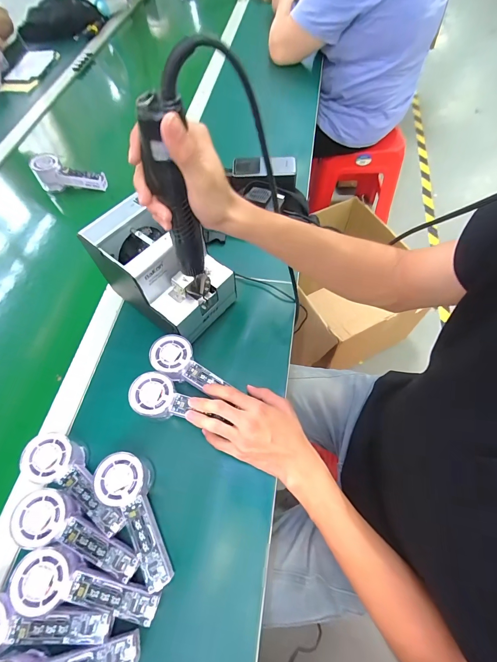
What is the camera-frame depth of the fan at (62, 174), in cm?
68.7
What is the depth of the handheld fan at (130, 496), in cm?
36.6
